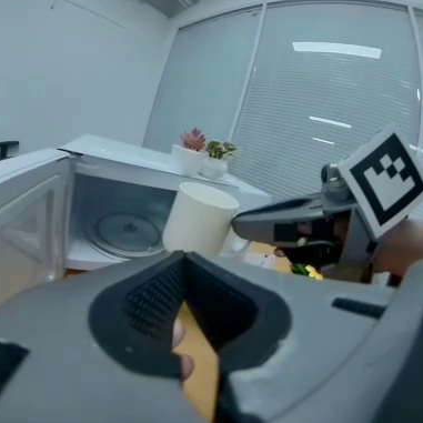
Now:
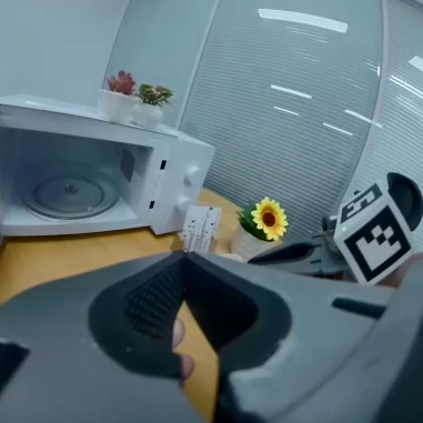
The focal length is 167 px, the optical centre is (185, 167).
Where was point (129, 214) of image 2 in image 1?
hidden
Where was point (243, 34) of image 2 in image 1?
[281, 70]
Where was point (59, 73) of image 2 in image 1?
[107, 109]
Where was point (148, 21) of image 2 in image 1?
[187, 61]
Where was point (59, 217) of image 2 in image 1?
[119, 254]
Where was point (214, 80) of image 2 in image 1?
[256, 116]
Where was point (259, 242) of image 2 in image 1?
hidden
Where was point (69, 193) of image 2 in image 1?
[128, 231]
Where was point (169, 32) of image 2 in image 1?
[208, 71]
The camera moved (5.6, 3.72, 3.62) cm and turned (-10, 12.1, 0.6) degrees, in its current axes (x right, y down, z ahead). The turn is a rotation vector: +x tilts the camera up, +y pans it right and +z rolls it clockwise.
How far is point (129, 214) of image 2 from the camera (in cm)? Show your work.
In image 1: hidden, so can't triangulate
Depth by eye ≈ 37.8 cm
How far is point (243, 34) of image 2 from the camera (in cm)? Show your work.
In image 1: (281, 70)
Lens distortion: too large to triangulate
Depth by eye ≈ 85.8 cm
